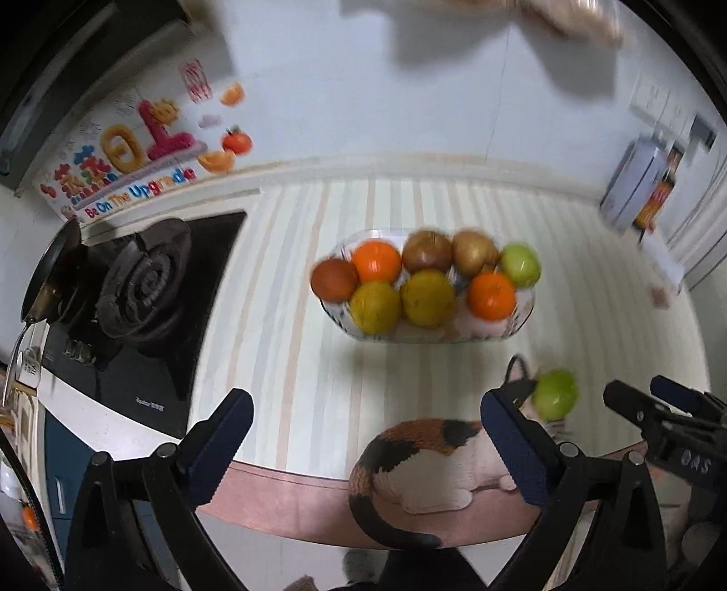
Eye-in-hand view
Q1. Before I pick it up, is the round brown fruit at (334,277) wider than 2.3 cm?
A1. Yes.

Q2. How far is the apple at (518,261) from me, looking through this camera?
A2. I'd say 29.5 cm.

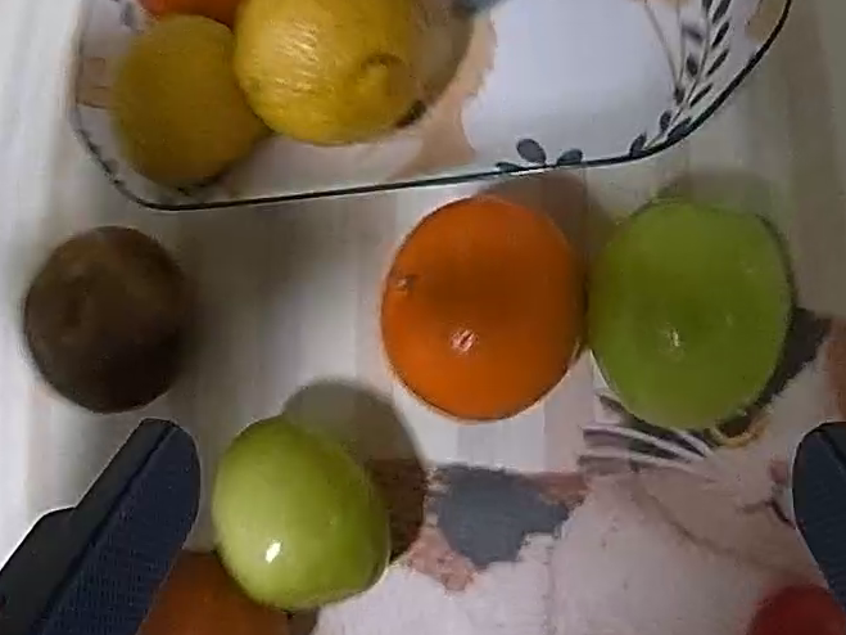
Q3. Before I pick it up, is the green apple at (687,279) wider than 10 cm?
A3. No.

Q4. How far is the green apple at (687,279) from me, looking through this camera?
A4. I'd say 19.3 cm.

